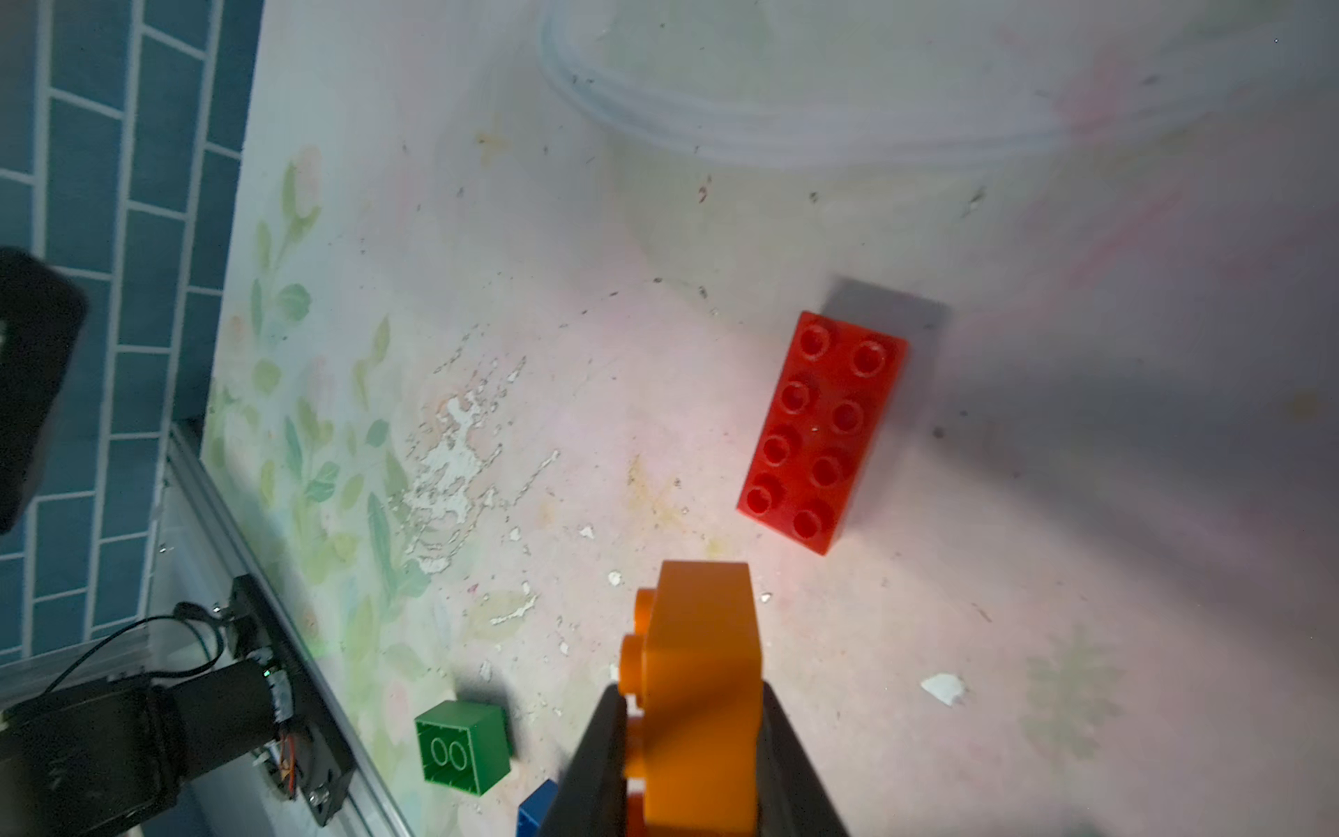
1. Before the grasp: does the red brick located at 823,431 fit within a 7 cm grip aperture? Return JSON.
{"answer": true}
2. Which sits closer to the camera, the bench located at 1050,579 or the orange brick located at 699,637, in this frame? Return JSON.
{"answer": "orange brick"}
